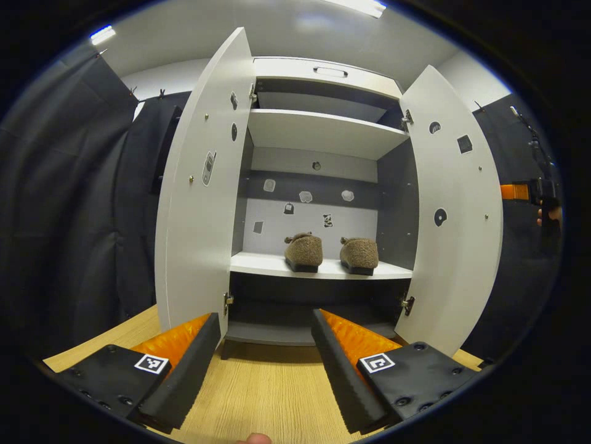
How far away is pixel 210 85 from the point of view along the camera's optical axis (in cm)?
20.8

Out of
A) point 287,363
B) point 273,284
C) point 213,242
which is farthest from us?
point 273,284

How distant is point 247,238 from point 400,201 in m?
0.56

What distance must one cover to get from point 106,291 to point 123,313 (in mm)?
222

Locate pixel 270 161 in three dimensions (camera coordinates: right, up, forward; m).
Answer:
(-0.088, 0.256, 0.706)

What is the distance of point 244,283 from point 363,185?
0.64m

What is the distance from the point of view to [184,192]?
8.16 inches

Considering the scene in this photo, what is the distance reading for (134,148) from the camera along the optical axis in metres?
0.83

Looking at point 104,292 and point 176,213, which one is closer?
point 176,213

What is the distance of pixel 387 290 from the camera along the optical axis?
0.61 m

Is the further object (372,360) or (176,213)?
(176,213)

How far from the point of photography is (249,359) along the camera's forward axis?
508 mm

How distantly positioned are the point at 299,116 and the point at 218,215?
40.5 centimetres

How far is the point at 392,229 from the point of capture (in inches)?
24.61

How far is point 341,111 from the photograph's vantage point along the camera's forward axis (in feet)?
2.11

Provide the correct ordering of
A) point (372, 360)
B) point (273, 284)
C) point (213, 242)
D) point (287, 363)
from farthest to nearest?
point (273, 284)
point (287, 363)
point (213, 242)
point (372, 360)

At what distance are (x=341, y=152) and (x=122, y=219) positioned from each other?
118.1 centimetres

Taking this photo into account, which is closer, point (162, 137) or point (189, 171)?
point (189, 171)

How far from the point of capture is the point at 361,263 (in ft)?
1.35

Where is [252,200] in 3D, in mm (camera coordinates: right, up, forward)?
(-157, 88, 702)

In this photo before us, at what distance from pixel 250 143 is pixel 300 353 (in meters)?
0.89

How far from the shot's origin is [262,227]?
2.325 ft

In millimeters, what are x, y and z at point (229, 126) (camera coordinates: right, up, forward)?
(-120, 211, 323)
